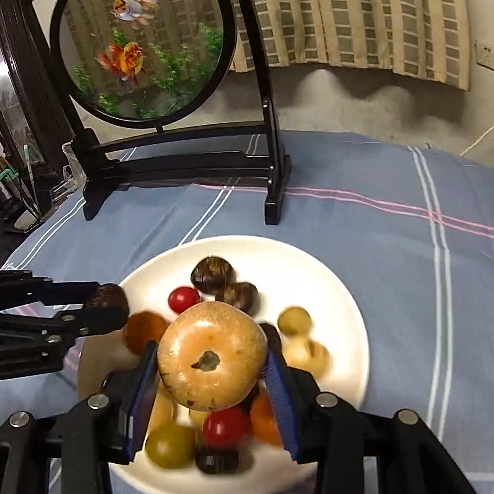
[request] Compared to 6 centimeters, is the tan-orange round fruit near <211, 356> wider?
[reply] No
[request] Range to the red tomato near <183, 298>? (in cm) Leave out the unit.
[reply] 26.7
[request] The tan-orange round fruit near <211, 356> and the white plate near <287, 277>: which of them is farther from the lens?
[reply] white plate
